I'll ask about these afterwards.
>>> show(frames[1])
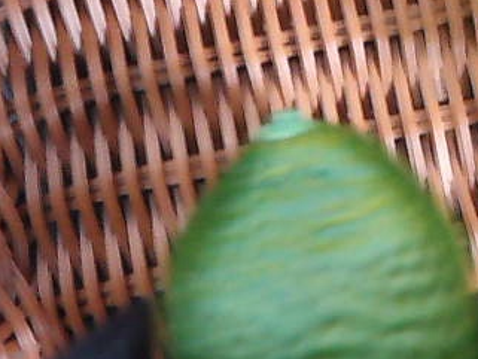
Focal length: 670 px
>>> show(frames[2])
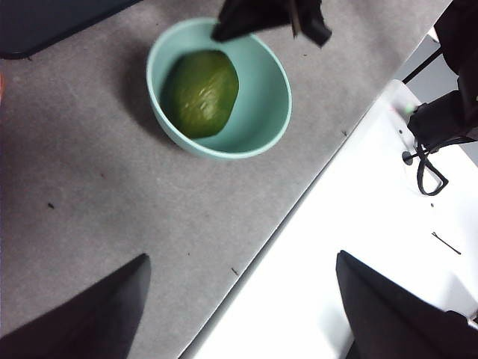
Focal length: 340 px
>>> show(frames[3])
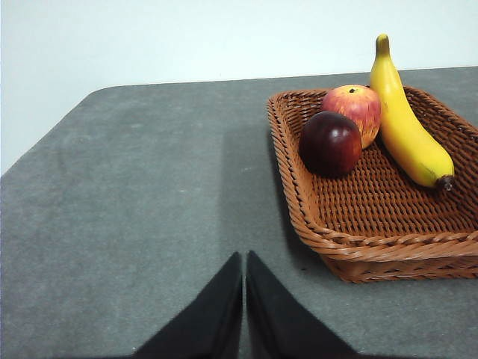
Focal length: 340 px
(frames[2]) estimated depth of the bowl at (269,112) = 31 cm
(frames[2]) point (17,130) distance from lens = 26 cm
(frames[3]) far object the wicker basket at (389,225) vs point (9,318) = the wicker basket at (389,225)
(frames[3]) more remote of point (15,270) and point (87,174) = point (87,174)
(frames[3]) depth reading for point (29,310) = 25 cm
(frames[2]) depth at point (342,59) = 45 cm
